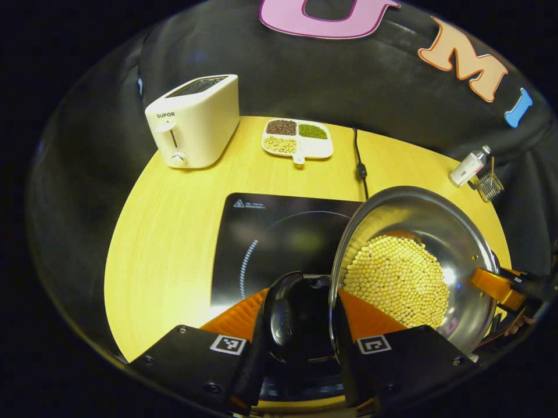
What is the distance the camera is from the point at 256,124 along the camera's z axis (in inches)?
16.33

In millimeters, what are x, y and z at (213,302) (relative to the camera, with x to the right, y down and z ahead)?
(-77, 115, 173)

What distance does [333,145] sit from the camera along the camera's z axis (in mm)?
393

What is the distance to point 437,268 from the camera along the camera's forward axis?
169 mm

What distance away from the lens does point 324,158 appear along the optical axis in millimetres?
363

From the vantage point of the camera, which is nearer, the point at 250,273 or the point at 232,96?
the point at 250,273

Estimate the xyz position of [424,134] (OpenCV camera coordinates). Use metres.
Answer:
(0.436, -0.269, 0.400)

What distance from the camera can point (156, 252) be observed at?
23.0 centimetres

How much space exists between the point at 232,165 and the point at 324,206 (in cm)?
19.2

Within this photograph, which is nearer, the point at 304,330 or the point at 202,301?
the point at 304,330

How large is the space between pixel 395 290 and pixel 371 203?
0.117 meters

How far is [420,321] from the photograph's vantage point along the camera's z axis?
0.127m

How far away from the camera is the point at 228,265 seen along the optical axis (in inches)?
7.70

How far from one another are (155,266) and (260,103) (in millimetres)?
455

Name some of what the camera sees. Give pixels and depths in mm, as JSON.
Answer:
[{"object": "induction cooktop", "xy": [273, 238], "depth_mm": 218}]

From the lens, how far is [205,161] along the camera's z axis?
0.997ft

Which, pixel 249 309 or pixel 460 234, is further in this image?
pixel 460 234

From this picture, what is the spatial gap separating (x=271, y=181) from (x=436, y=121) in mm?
523
